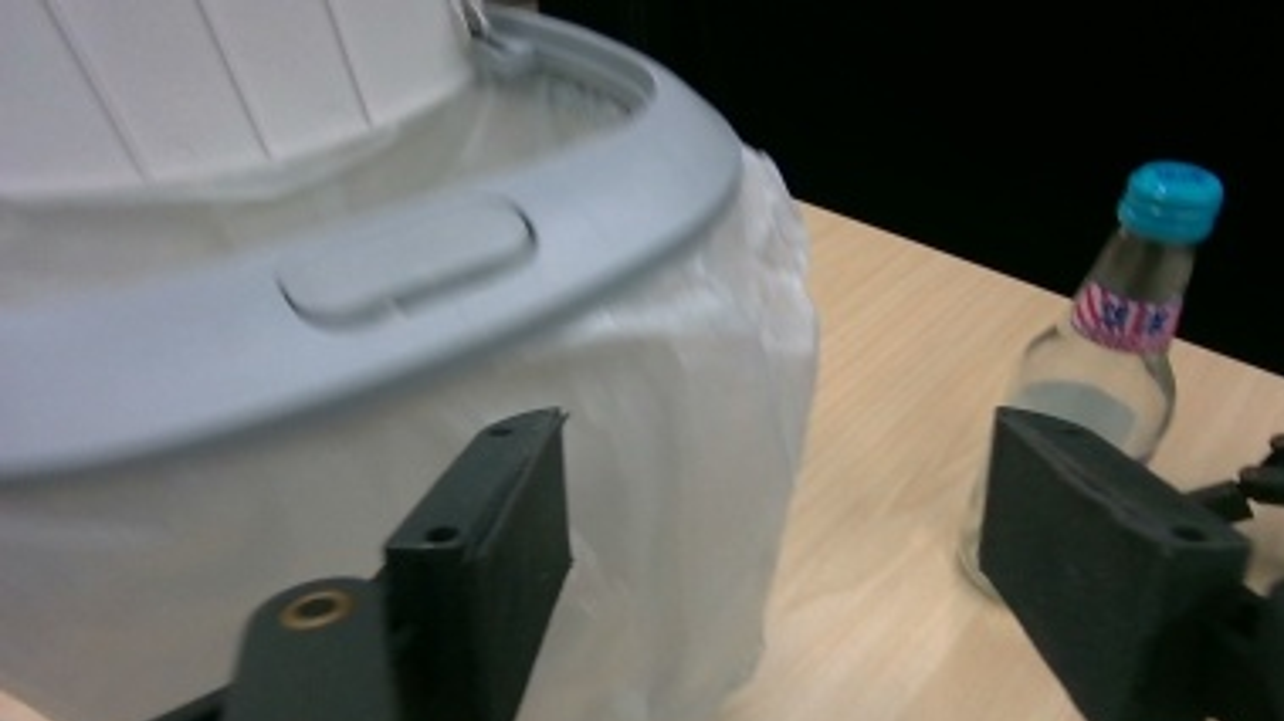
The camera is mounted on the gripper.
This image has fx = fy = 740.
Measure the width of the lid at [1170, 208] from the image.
2.8 cm.
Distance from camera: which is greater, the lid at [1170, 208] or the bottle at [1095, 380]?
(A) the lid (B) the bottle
(B)
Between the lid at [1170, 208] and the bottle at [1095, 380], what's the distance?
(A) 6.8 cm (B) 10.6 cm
(A)
